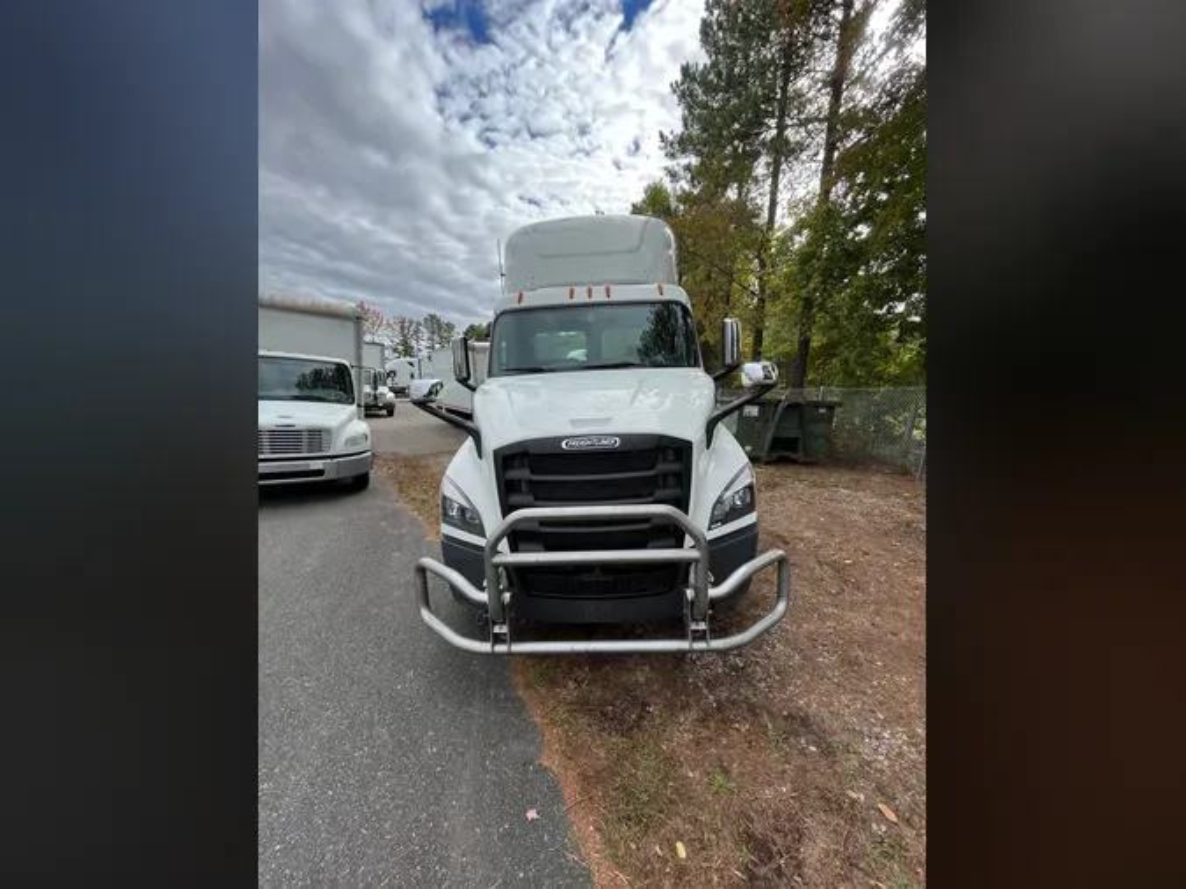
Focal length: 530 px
(1) What is the length of the chrome bull bar at its widest or tallest, whichever is longer?
Solution: 2.27 m.
(2) Does the box truck grille at (x=596, y=489) surpass 0.59 m in width?
Solution: Yes.
(3) Depth estimate for the box truck grille at (x=596, y=489), please.
Solution: 3.70 m.
(4) I want to know how far the chrome bull bar is from the camera.
Solution: 3.24 m.
